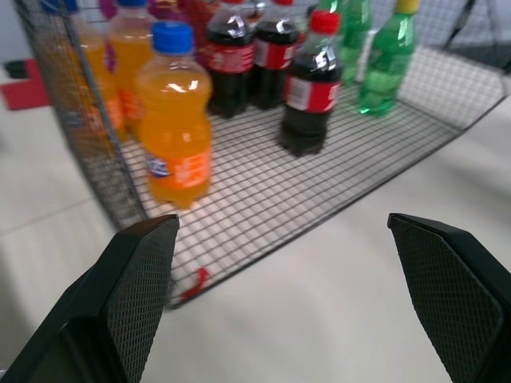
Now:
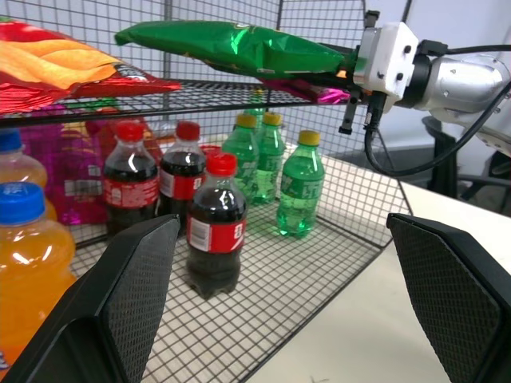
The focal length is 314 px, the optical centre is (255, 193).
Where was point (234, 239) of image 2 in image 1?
[328, 100]
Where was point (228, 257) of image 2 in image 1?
[319, 119]
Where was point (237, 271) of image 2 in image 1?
[324, 136]
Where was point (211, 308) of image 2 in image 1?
[300, 164]
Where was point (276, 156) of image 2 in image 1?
[362, 32]
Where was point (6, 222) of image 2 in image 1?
[165, 51]
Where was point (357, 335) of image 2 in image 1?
[431, 195]
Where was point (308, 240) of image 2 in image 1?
[386, 120]
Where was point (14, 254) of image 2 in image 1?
[169, 84]
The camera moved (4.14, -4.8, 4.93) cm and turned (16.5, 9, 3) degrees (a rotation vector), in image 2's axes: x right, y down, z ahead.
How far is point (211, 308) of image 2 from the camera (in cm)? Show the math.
Match in image 1: (300, 164)
Lens distortion: small
Without the rotation = (300, 164) rotated by (-16.5, -9, -3) degrees = (251, 254)
Shift in y = 254 - 308 = -54 px
Pixels from centre = 254 - 193 = 61 px
Depth = (focal length × move down - pixels from centre × move ahead) / shift = (314 × (-4.8) - 61 × 4.93) / (-54) = (-1507.2 - 300.73) / (-54) = -1807.93 / (-54) = 33.5 cm
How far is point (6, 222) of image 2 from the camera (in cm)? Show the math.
Match in image 1: (165, 51)
Lens distortion: too large to triangulate
Depth ≈ 17.9 cm
